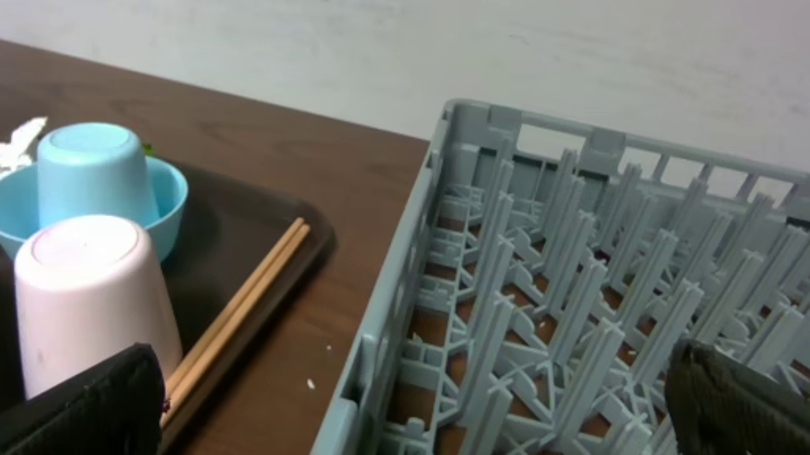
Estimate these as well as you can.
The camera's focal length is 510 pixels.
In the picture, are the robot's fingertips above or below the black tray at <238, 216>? below
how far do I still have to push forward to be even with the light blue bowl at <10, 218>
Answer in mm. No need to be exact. around 206 millimeters
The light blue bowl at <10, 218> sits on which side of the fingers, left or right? left
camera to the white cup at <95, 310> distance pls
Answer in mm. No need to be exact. around 219 millimeters
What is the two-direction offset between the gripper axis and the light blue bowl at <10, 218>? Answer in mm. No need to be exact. 243 millimeters left, then 68 millimeters down
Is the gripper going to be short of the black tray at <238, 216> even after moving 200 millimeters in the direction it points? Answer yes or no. yes
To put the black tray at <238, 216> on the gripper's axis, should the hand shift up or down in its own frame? down
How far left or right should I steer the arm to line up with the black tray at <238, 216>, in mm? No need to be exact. 136 millimeters left
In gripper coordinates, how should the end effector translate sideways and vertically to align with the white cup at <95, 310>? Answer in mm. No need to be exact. 133 millimeters left, then 63 millimeters down
